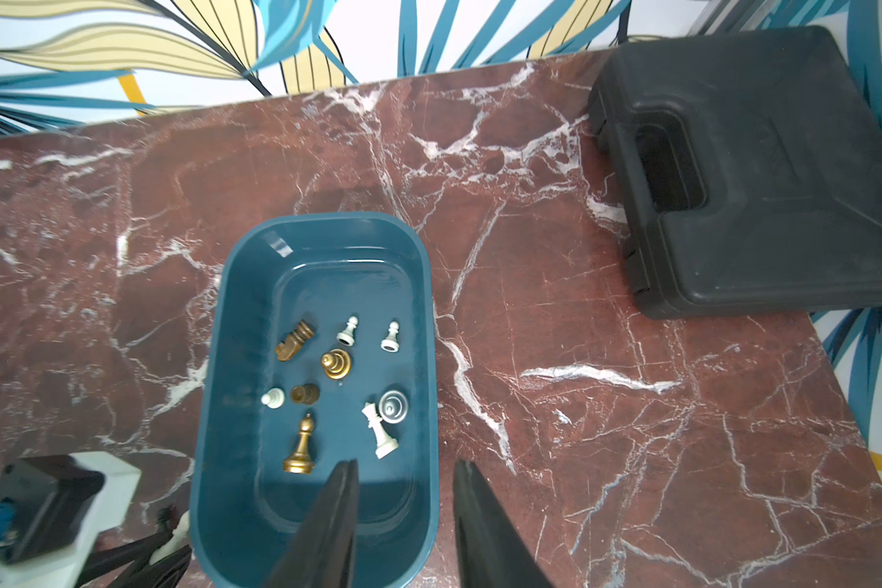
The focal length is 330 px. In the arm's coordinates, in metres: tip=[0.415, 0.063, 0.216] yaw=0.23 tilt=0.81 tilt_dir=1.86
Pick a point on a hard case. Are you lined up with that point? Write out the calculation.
Hard case: pixel (756, 203)
Where the gripper would land if lowered vertically: (418, 438)
Offset right in the picture ≈ 0.258 m
Offset up in the picture ≈ 0.158 m
Picture right, in the arm's axes = (cos(yaw), sin(yaw)) = (cos(0.23), sin(0.23)) = (0.974, 0.228)
Picture up, in the arm's axes = (-sin(yaw), cos(yaw)) = (-0.228, 0.974)
Move = offset right × picture right + offset up × picture up = 0.258 × (0.974, 0.228) + 0.158 × (-0.228, 0.974) = (0.215, 0.213) m
Goal = tip + move = (0.415, 0.063) + (0.215, 0.213) = (0.630, 0.276) m
Length of the move = √(0.215² + 0.213²) = 0.303 m
Lined up (within 0.02 m)? 0.303 ≥ 0.02, so no
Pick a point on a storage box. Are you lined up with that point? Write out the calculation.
Storage box: pixel (225, 315)
Where the gripper would land if lowered vertically: (418, 438)
Offset right in the picture ≈ -0.150 m
Offset up in the picture ≈ 0.084 m
Picture right, in the arm's axes = (cos(yaw), sin(yaw)) = (cos(0.23), sin(0.23)) = (0.974, 0.228)
Picture up, in the arm's axes = (-sin(yaw), cos(yaw)) = (-0.228, 0.974)
Move = offset right × picture right + offset up × picture up = -0.150 × (0.974, 0.228) + 0.084 × (-0.228, 0.974) = (-0.165, 0.048) m
Goal = tip + move = (0.415, 0.063) + (-0.165, 0.048) = (0.250, 0.111) m
Length of the move = √((-0.165)² + 0.048²) = 0.172 m
Lined up (within 0.02 m)? 0.172 ≥ 0.02, so no
